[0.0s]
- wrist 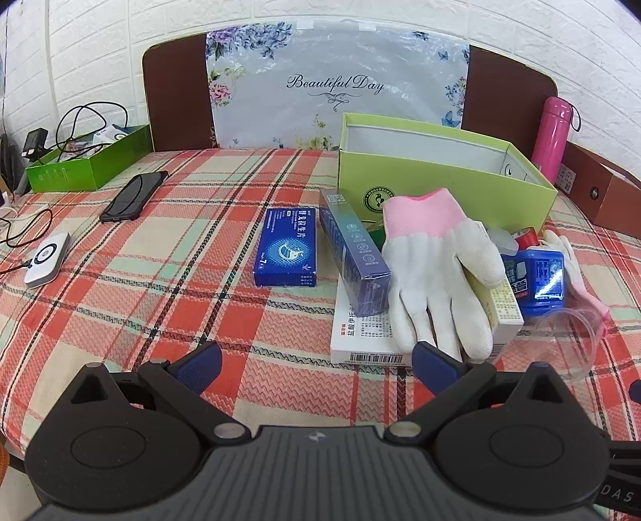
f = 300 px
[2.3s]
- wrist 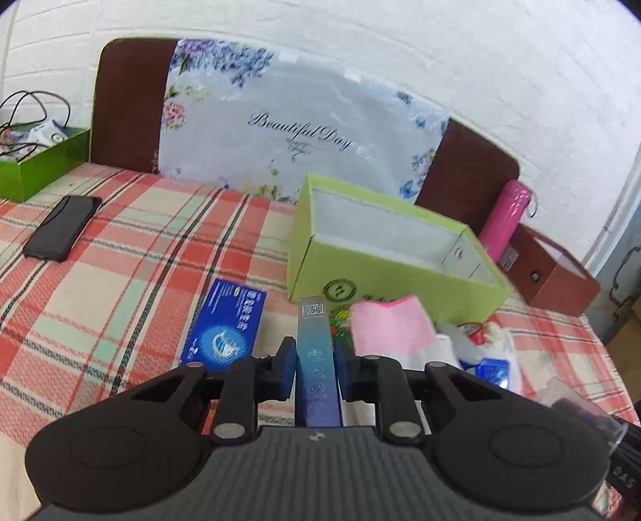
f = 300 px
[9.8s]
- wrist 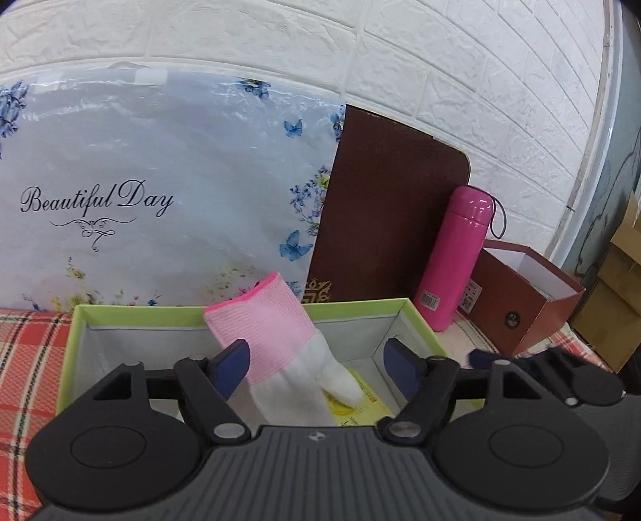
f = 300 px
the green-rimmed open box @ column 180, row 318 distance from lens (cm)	19.1
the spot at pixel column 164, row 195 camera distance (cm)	24.3
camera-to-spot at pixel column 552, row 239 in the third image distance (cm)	61.8
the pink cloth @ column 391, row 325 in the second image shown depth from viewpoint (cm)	25.3
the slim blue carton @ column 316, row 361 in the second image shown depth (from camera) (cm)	12.5
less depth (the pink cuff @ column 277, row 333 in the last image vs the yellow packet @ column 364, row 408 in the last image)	pink cuff
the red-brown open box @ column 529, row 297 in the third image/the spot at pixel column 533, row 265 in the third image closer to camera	red-brown open box @ column 529, row 297 in the third image
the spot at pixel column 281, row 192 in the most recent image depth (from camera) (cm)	28.5
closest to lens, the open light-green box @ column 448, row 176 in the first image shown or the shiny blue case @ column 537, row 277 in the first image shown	shiny blue case
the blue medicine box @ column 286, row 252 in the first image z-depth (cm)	27.6
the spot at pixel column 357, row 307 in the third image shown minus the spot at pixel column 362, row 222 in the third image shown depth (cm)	-9.1
